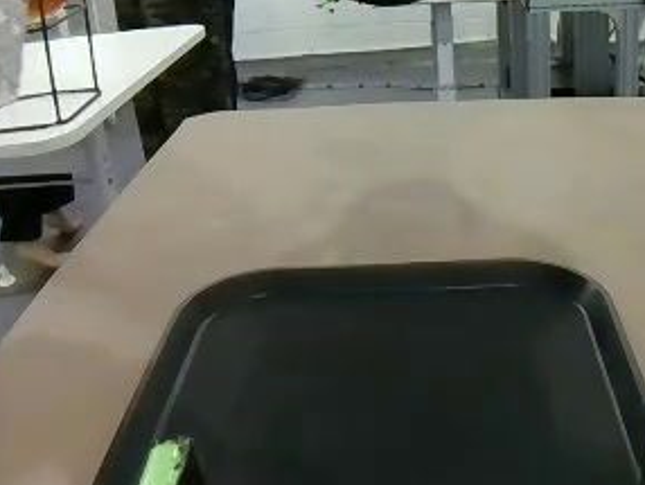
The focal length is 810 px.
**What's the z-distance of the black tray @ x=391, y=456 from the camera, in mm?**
388

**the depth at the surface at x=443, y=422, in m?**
0.407

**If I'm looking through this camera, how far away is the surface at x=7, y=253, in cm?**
243.9

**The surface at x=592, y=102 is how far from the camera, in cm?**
83.1

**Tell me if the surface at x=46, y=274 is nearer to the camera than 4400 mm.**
yes

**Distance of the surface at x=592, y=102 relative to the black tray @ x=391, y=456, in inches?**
22.5

